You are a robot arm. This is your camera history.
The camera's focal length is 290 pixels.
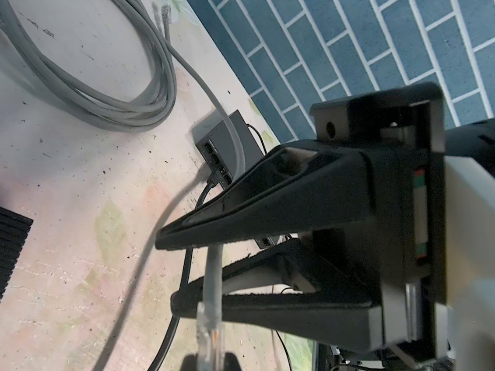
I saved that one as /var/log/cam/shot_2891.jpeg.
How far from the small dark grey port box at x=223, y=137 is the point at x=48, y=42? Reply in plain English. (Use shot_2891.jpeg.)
About 204 millimetres, straight-line.
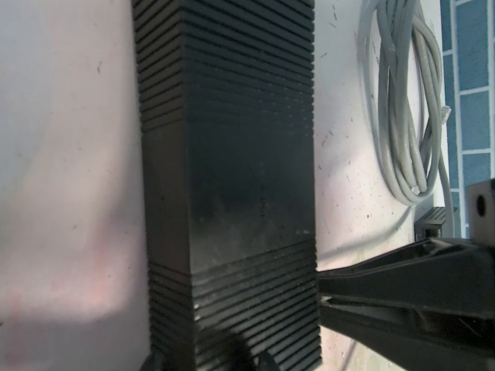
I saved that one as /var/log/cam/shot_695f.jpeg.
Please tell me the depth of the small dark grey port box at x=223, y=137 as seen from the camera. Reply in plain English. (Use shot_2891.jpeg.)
I'd estimate 373 millimetres.
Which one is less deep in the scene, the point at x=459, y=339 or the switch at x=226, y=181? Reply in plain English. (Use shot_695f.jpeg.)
Looks like the switch at x=226, y=181.
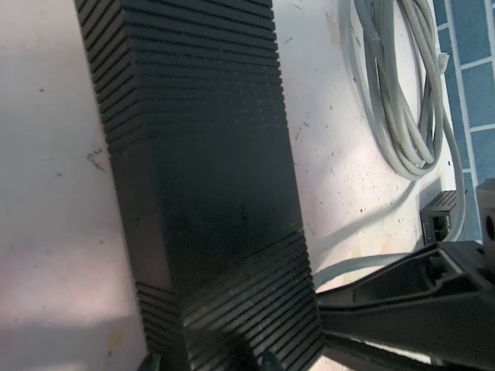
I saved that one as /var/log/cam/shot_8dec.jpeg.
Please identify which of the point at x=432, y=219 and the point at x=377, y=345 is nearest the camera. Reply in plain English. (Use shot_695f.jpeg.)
That's the point at x=377, y=345.
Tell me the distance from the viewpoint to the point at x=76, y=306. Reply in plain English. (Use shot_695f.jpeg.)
Somewhere near 78 millimetres.
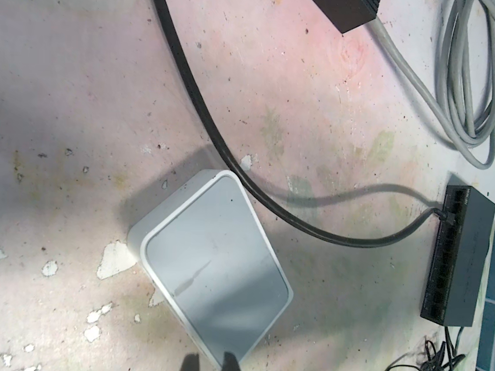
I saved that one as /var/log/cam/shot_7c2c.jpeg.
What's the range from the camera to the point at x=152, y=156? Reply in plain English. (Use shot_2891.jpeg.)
292 millimetres or so.
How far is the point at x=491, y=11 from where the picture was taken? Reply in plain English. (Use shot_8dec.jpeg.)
Its depth is about 461 millimetres.
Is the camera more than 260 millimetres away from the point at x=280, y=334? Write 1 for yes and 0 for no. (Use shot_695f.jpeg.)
0
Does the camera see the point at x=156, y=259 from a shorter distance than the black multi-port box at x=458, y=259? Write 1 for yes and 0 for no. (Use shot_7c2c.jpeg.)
1
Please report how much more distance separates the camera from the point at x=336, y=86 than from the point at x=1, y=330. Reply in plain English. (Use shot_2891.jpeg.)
Around 420 millimetres, I think.
